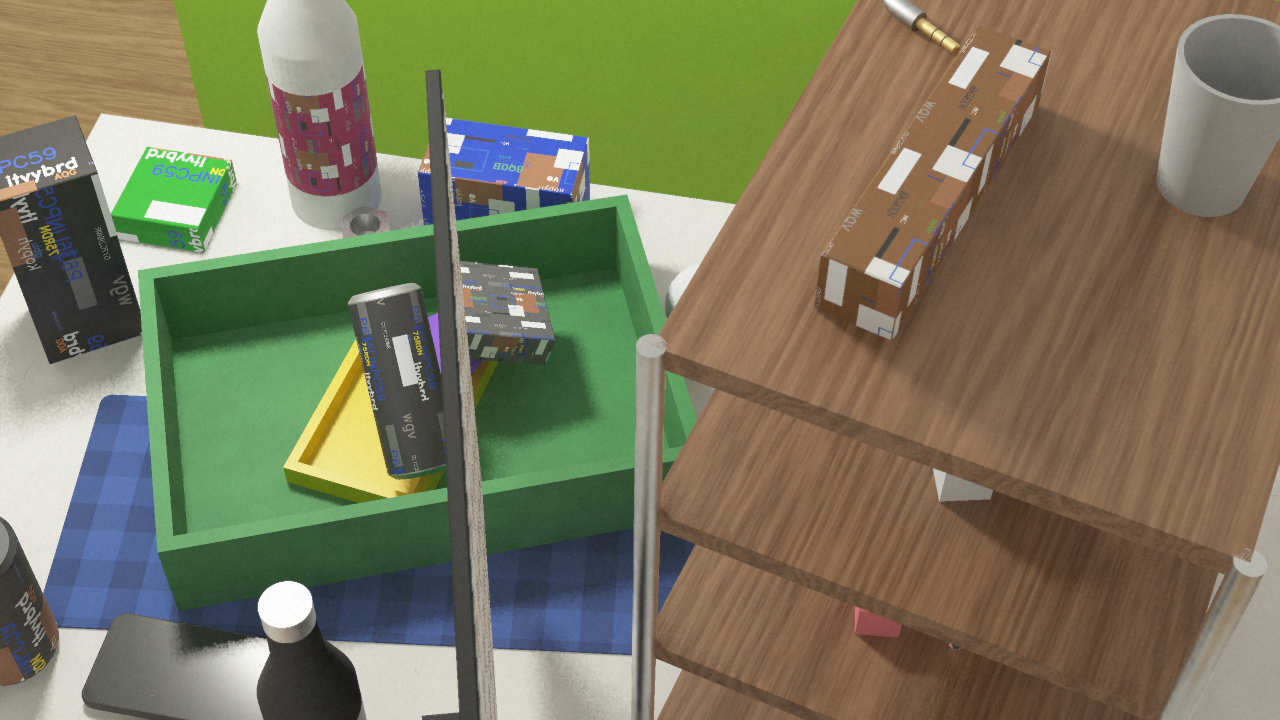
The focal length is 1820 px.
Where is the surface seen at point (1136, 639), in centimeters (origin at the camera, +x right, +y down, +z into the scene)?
(25.5, 14.4, 93.6)

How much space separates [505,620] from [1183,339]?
566 mm

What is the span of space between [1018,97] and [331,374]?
26.02 inches

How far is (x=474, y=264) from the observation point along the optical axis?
54.07 inches

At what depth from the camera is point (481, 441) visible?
1370 mm

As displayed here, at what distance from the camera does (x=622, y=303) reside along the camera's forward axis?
4.782ft

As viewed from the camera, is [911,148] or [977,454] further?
[911,148]

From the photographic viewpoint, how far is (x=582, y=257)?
1463 millimetres

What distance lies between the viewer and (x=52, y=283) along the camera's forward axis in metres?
1.358

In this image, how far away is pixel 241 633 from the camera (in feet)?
4.129

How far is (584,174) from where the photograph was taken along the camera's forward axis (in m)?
1.480

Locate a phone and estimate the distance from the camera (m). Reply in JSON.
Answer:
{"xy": [176, 671], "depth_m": 1.238}

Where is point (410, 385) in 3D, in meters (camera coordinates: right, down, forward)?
(-0.161, 0.018, 1.277)

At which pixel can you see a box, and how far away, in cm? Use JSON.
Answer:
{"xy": [174, 199], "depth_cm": 149.1}

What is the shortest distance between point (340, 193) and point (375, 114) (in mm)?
352

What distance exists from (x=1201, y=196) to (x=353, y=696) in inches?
22.03

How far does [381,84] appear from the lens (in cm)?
178.1

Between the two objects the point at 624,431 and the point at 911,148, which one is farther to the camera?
the point at 624,431

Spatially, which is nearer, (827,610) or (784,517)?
(784,517)
